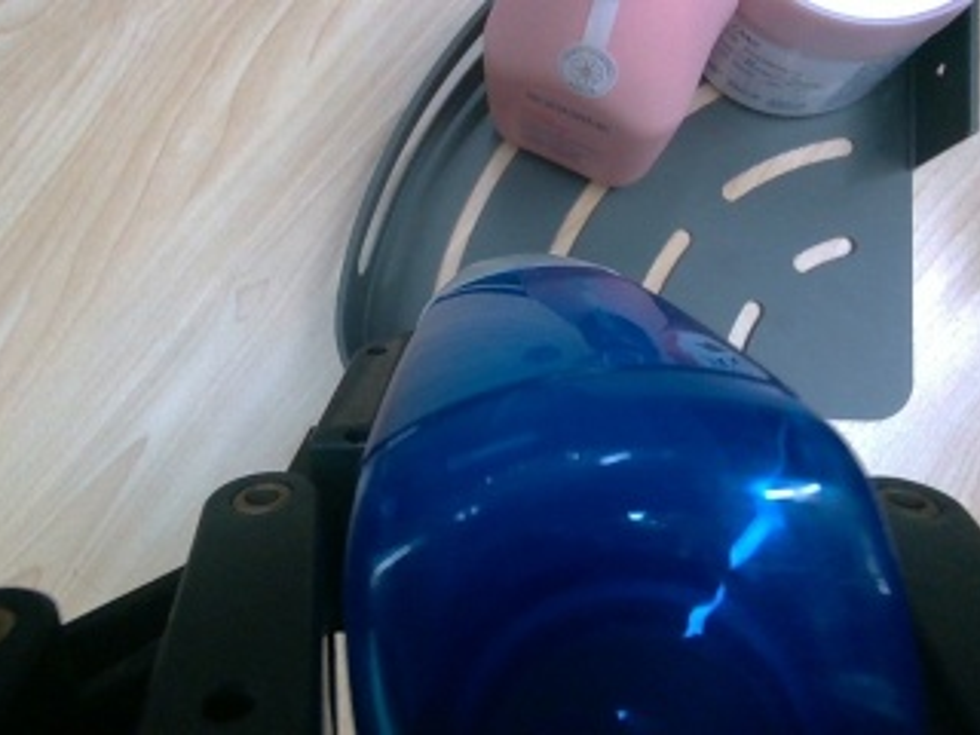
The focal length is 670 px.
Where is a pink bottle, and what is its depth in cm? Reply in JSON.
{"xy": [595, 62], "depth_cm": 18.7}
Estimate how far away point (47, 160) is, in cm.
29.1
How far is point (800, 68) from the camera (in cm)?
23.2
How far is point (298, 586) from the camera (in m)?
0.065
